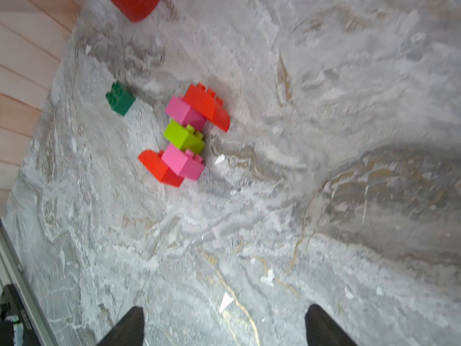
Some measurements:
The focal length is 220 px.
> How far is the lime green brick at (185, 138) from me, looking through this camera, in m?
0.225 m.
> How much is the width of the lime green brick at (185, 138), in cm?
2.6 cm.
